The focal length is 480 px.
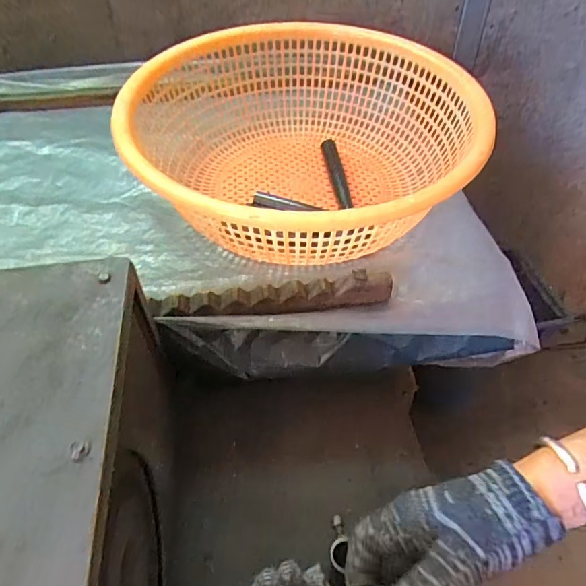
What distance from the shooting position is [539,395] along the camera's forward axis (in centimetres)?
144.5

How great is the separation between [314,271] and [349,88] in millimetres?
331

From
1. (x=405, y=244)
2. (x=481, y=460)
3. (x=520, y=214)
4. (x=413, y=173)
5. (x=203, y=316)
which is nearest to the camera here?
(x=203, y=316)

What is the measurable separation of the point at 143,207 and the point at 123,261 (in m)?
0.218

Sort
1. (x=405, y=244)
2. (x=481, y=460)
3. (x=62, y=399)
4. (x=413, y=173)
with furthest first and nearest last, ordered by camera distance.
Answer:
(x=481, y=460) > (x=413, y=173) > (x=405, y=244) > (x=62, y=399)

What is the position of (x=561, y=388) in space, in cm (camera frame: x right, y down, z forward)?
(81.2, 29.0, 144.7)

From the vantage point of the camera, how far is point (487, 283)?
51.8 centimetres

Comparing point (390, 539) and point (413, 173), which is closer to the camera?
point (390, 539)

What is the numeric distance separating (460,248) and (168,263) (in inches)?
13.28

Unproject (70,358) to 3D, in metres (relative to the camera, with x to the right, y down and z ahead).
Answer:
(-0.156, 0.046, 0.335)

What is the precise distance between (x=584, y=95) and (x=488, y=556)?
1.026m

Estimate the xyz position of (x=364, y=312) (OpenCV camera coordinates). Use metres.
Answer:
(0.073, 0.021, 0.495)

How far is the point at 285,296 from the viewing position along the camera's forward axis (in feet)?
1.628

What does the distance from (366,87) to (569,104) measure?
1.847 feet

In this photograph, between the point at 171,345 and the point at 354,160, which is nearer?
the point at 171,345

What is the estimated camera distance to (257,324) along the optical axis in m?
0.473

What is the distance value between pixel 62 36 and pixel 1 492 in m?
0.766

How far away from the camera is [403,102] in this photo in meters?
0.659

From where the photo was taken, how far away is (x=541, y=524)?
295 mm

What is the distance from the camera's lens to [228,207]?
41.4cm

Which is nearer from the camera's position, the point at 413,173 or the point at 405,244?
the point at 405,244

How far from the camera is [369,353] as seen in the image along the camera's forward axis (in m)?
0.497

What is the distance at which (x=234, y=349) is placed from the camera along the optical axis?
483mm
